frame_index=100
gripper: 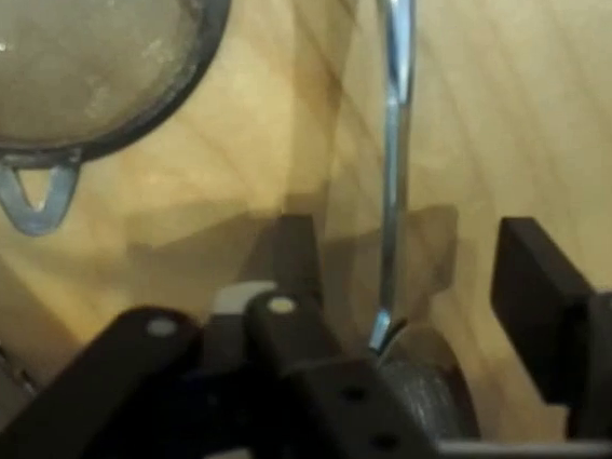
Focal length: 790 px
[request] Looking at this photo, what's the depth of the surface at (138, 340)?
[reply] 114 millimeters
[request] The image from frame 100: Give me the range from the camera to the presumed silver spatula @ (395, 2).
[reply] 161 millimeters
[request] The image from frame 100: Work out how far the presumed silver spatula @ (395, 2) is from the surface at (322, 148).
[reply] 35 millimeters
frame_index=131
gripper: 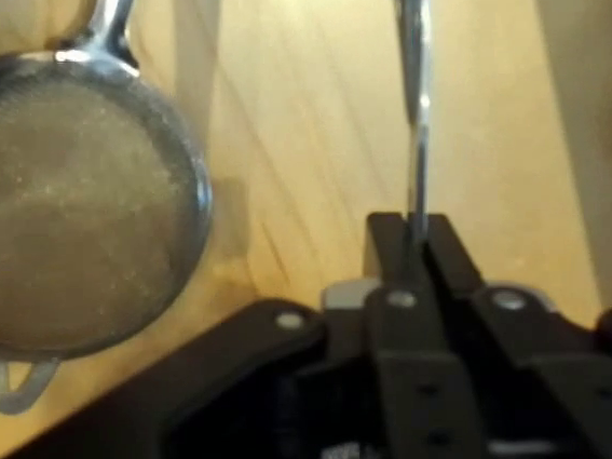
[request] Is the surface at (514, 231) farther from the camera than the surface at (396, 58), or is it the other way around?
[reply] the surface at (514, 231)
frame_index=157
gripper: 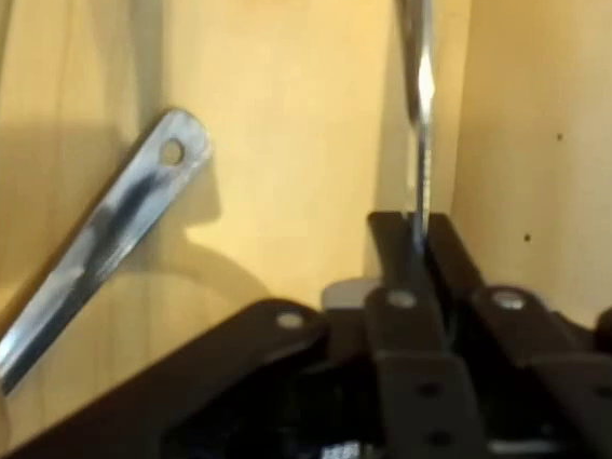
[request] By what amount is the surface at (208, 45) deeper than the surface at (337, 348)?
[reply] 71 millimeters
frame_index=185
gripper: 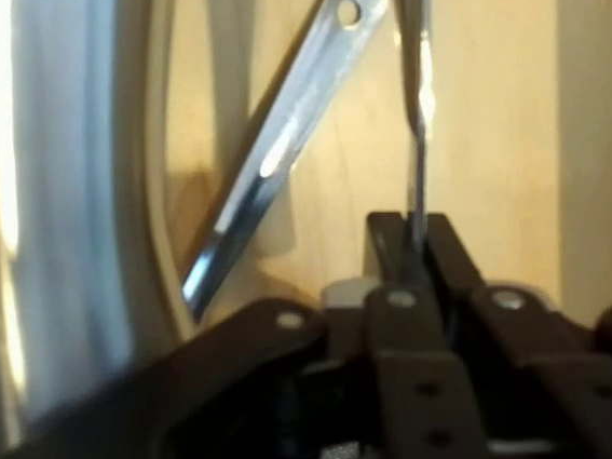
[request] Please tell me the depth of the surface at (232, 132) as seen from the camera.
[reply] 187 millimeters
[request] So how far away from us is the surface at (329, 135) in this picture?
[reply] 199 millimeters
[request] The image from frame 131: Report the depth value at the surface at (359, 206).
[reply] 227 millimeters
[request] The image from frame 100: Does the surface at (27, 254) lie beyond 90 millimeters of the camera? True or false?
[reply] true
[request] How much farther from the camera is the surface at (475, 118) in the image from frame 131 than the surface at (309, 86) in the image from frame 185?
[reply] 45 millimeters
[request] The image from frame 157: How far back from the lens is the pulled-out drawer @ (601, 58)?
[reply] 208 millimeters
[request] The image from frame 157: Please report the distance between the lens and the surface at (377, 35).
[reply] 224 millimeters
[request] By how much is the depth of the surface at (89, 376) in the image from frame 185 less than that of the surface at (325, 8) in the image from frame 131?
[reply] 96 millimeters
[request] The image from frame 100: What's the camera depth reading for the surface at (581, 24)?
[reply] 180 millimeters
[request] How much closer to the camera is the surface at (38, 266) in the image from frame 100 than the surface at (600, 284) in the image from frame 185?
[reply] 89 millimeters
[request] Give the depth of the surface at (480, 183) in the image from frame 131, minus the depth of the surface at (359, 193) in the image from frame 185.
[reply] 36 millimeters
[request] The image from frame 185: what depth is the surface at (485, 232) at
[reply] 230 millimeters
